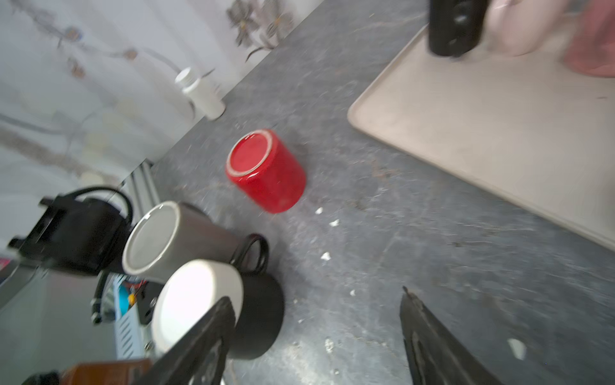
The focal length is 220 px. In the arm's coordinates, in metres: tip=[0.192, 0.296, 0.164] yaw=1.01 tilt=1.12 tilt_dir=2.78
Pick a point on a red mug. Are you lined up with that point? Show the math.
Red mug: at (266, 172)
Going straight down, the gripper lands at: (375, 331)
Offset right in the image ≈ -0.093 m
Offset up in the image ≈ 0.153 m
Image right, in the arm's axes = (cos(yaw), sin(yaw)) = (cos(1.01), sin(1.01)) = (0.532, 0.847)
Image up, in the arm's axes = (-sin(yaw), cos(yaw)) = (-0.847, 0.532)
Move = offset right × image right + offset up × image up = -0.093 × (0.532, 0.847) + 0.153 × (-0.847, 0.532) = (-0.179, 0.003) m
New position = tip + move = (0.192, 0.296) + (-0.179, 0.003) = (0.013, 0.299) m
Length of the move = √((-0.179)² + 0.003²) = 0.179 m
Lined up (within 0.02 m)? 0.179 ≥ 0.02, so no
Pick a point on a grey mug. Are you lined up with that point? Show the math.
Grey mug: at (167, 240)
Going straight down, the gripper lands at: (375, 331)
Offset right in the image ≈ -0.189 m
Offset up in the image ≈ 0.076 m
Image right, in the arm's axes = (cos(yaw), sin(yaw)) = (cos(1.01), sin(1.01)) = (0.532, 0.847)
Image up, in the arm's axes = (-sin(yaw), cos(yaw)) = (-0.847, 0.532)
Move = offset right × image right + offset up × image up = -0.189 × (0.532, 0.847) + 0.076 × (-0.847, 0.532) = (-0.165, -0.120) m
New position = tip + move = (0.192, 0.296) + (-0.165, -0.120) = (0.027, 0.176) m
Length of the move = √((-0.165)² + (-0.120)²) = 0.204 m
Lined up (within 0.02 m)? 0.204 ≥ 0.02, so no
